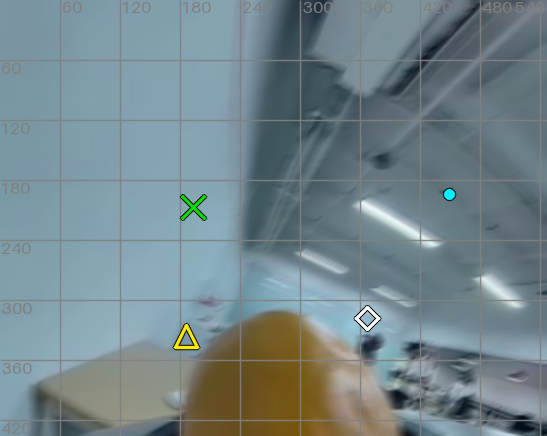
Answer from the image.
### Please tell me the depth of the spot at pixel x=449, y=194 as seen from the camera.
3.00 m.

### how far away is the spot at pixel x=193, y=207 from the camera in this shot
1.39 m.

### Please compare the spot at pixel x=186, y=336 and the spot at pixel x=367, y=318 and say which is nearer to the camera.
The spot at pixel x=186, y=336.

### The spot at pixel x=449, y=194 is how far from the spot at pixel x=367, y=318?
3.17 m.

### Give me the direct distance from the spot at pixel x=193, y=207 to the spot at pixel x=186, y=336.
1.55 m.

